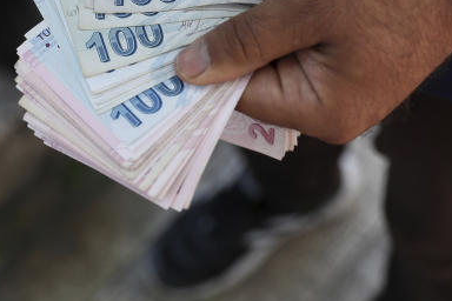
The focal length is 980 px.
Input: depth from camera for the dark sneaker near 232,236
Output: It's 102.2 cm away.
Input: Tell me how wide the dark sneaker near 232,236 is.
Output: My estimate is 9.0 cm.
